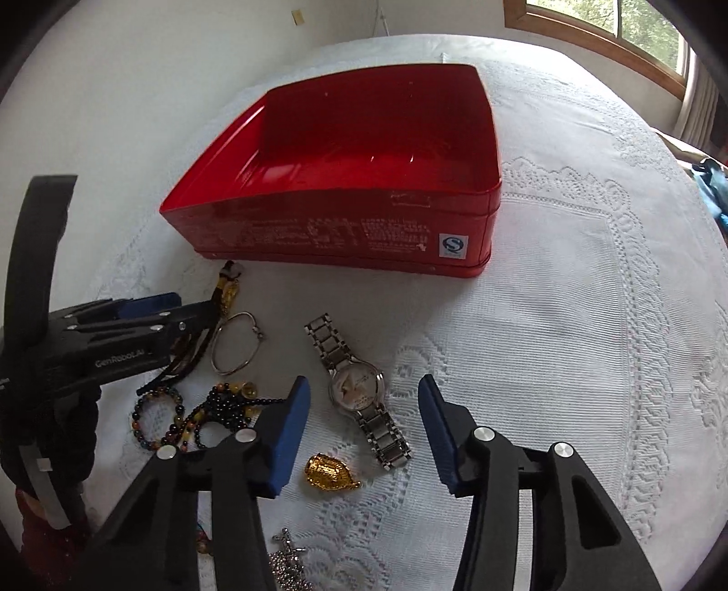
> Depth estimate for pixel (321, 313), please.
172 millimetres
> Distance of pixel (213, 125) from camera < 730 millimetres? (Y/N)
Y
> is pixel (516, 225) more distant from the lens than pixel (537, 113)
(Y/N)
N
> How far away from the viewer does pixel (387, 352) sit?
152 millimetres
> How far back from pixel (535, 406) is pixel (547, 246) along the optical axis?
37 millimetres
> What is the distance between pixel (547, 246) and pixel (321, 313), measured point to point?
157 millimetres
